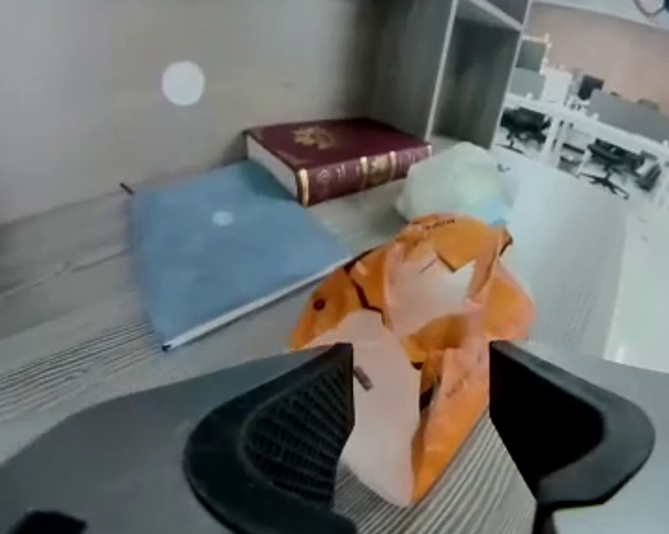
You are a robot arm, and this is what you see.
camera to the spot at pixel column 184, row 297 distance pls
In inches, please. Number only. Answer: 7.8
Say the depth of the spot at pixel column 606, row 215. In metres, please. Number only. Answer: 0.310
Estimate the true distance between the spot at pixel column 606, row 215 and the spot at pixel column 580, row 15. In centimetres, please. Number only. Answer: 517.9
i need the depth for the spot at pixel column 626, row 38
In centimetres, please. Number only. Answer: 179.8
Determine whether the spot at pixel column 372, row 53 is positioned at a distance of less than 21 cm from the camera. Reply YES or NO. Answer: NO
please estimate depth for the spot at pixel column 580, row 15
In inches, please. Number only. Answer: 83.2
